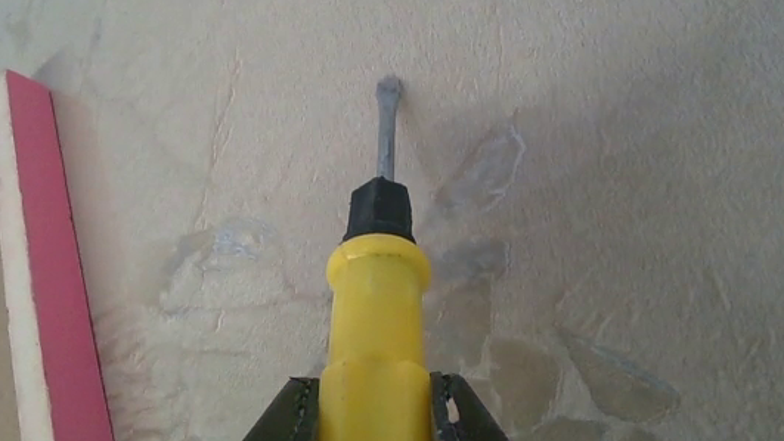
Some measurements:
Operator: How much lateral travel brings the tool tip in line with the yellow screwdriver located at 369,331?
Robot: left: 0.1 cm
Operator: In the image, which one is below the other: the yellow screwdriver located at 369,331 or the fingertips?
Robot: the fingertips
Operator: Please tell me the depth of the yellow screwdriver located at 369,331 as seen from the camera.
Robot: approximately 9.1 cm
